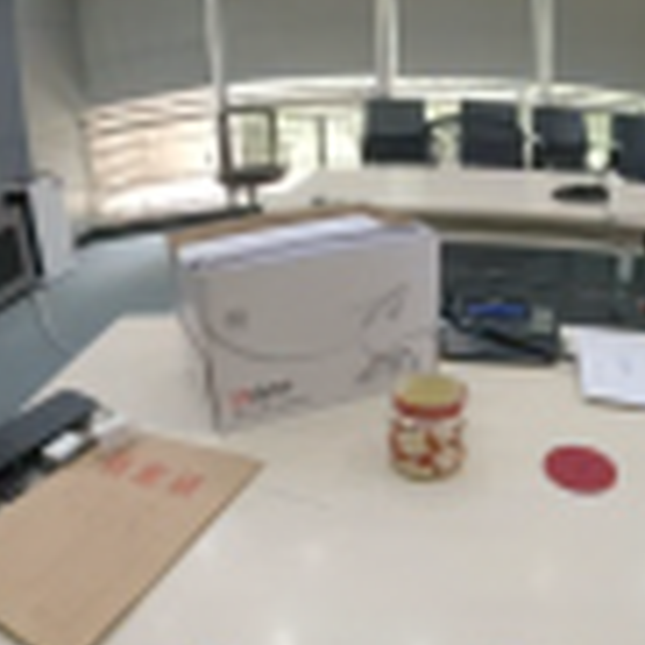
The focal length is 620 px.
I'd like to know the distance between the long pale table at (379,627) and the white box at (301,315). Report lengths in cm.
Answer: 38.3 cm or so.
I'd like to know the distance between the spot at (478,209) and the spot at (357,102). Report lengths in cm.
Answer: 327.7 cm or so.
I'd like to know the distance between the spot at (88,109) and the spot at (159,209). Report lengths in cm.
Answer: 113.4 cm or so.
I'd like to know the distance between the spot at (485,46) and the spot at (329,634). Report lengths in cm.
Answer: 507.6 cm or so.
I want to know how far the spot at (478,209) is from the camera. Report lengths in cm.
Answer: 191.5 cm.
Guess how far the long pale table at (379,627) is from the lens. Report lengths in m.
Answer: Maybe 0.471 m.
